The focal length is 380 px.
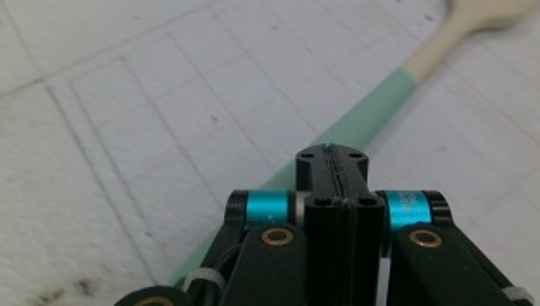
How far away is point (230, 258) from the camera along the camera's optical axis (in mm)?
66

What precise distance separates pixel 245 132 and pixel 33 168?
0.219 feet

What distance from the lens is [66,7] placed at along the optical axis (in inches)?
6.09

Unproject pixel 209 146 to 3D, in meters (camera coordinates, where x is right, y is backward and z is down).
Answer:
(-0.019, -0.123, -0.002)

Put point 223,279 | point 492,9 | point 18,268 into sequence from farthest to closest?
point 492,9 > point 18,268 > point 223,279

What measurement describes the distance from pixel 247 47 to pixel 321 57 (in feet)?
0.093

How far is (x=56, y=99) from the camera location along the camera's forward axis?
0.436 feet

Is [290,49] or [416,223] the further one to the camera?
[290,49]

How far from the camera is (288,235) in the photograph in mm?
64

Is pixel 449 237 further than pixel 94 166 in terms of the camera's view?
No

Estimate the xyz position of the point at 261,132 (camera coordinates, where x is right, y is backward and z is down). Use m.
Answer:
(-0.003, -0.126, -0.007)

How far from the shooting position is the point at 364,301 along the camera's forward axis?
73 millimetres

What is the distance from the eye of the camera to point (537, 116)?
128 mm

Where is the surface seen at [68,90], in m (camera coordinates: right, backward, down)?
(-0.070, -0.135, -0.022)

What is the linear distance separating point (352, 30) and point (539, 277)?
4.17 inches

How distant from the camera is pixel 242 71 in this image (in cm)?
13.8

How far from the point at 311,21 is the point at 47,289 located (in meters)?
0.127

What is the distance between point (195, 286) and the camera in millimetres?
60

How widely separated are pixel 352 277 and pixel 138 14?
0.435 feet

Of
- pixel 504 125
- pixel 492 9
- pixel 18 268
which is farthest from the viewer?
pixel 492 9

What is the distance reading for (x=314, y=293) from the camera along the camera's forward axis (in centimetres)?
7.2

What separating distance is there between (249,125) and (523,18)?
12.6 cm
